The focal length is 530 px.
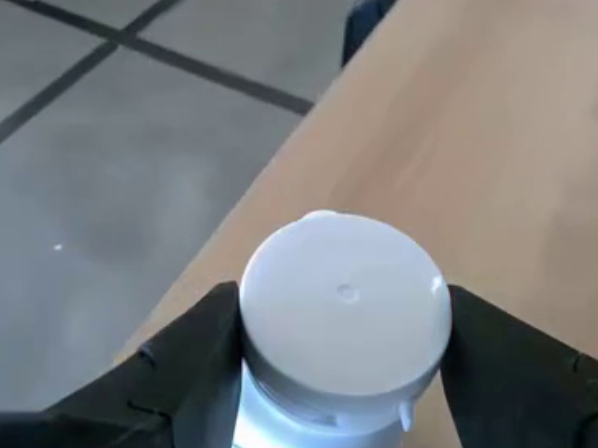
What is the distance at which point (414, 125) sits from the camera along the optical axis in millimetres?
249

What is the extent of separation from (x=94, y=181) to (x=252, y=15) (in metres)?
0.940

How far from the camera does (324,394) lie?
79 mm

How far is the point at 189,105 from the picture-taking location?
1707 mm

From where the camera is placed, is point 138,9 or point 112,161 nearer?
point 112,161

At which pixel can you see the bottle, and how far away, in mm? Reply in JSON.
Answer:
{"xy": [337, 350], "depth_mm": 83}

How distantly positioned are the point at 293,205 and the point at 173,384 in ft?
0.524

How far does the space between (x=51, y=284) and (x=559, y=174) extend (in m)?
1.315

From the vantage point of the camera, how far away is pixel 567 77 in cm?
26.5

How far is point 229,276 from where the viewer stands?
0.658 feet

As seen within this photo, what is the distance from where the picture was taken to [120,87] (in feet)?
5.825

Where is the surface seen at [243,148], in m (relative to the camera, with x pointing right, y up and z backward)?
(-0.164, 0.225, -1.580)

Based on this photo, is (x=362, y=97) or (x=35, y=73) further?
(x=35, y=73)

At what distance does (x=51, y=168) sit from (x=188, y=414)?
1.662m

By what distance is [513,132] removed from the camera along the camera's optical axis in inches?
9.59

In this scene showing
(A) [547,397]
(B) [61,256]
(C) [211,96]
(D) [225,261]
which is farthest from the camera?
(C) [211,96]

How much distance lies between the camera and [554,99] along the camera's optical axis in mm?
256

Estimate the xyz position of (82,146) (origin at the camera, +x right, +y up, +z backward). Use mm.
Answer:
(-655, 234, -1609)
